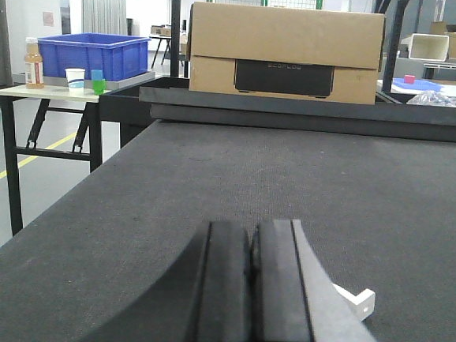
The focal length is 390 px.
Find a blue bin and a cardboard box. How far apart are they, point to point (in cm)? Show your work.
Blue bin: at (120, 55), depth ≈ 158.3 cm
Cardboard box: at (319, 55), depth ≈ 94.3 cm
Gap in the image plane ≈ 69.5 cm
Depth gap = 158.3 − 94.3 = 64.0 cm
Distance = √(gap in the image plane² + depth gap²) = √(69.5² + 64.0²) = 94.5 cm
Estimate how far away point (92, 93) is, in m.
1.43
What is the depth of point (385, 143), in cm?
90.6
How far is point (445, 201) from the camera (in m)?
0.61
